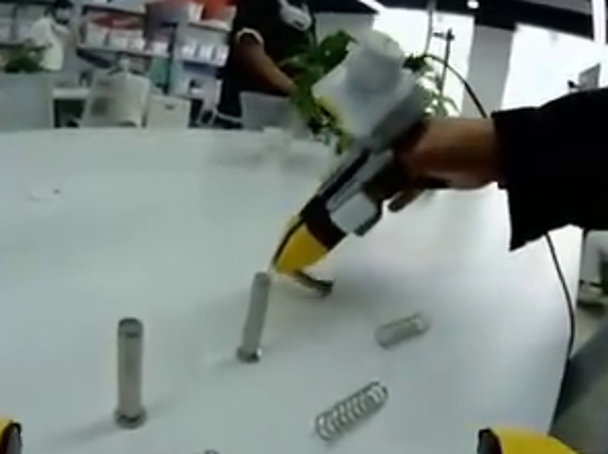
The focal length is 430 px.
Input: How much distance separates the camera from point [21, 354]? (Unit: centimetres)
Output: 21.3 centimetres
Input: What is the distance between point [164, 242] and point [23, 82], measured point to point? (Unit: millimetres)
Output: 946 millimetres
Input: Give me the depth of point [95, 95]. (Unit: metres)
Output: 2.685 metres
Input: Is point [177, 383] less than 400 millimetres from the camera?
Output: Yes
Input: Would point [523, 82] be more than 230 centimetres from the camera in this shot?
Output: Yes
